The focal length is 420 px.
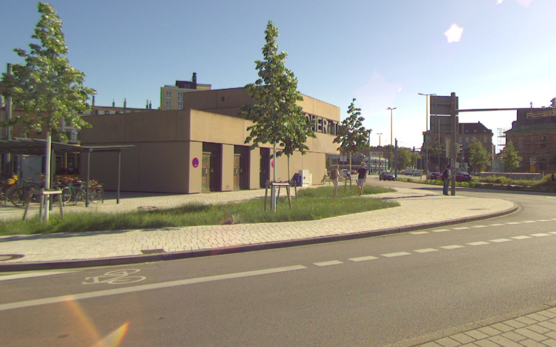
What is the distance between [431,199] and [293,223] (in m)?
10.3

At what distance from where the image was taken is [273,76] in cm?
1377

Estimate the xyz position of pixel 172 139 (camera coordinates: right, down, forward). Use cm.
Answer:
(-586, -186, 2435)

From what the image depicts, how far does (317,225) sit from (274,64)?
5.65 m

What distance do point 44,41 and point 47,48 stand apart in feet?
0.86

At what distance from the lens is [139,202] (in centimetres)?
1905

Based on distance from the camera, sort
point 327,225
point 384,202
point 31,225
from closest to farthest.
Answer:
point 327,225 → point 31,225 → point 384,202

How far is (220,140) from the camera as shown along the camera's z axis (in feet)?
86.3

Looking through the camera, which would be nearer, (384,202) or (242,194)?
(384,202)

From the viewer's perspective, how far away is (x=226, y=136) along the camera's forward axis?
2667cm

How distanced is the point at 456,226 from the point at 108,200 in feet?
50.0

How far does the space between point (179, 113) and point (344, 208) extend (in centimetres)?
1334

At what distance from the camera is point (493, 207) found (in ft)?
45.5

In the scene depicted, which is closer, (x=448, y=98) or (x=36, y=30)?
(x=36, y=30)

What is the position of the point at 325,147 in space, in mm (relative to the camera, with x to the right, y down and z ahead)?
(4644, -2441, 40072)

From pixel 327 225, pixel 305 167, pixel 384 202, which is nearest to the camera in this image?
pixel 327 225

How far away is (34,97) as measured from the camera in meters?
12.0

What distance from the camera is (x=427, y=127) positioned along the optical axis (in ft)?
83.6

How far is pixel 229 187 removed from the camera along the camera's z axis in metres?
27.2

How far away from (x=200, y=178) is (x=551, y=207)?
18.0 m

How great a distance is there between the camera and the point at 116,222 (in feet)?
37.4

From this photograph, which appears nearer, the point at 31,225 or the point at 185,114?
the point at 31,225

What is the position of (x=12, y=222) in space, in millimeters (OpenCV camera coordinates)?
(-6619, 1168, 11366)
